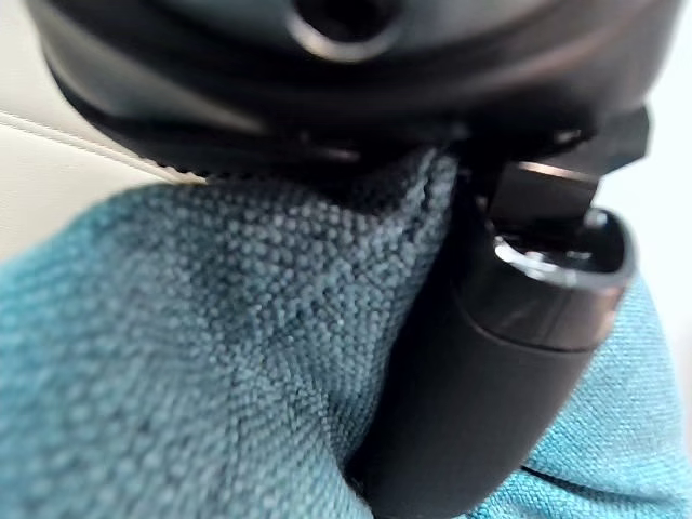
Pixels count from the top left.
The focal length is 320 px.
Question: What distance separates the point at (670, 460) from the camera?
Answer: 80mm

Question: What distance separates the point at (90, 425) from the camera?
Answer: 34mm

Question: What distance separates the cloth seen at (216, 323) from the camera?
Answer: 47mm

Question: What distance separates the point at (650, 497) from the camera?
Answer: 77mm

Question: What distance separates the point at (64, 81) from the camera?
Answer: 51mm

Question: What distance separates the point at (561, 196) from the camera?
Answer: 52mm

